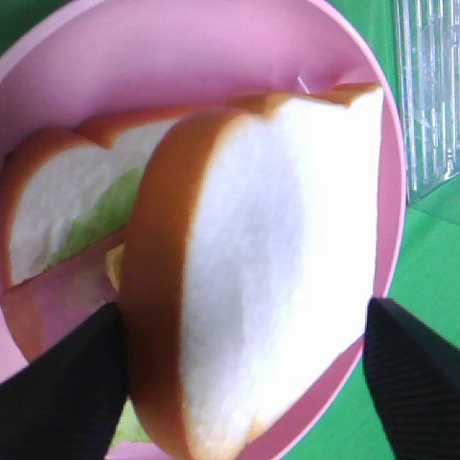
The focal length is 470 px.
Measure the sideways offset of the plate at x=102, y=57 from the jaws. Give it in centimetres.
Close to 4.5cm to the left.
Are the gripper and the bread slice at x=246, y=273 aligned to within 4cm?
yep
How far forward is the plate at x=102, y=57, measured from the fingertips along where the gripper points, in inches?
Around 2.2in to go.
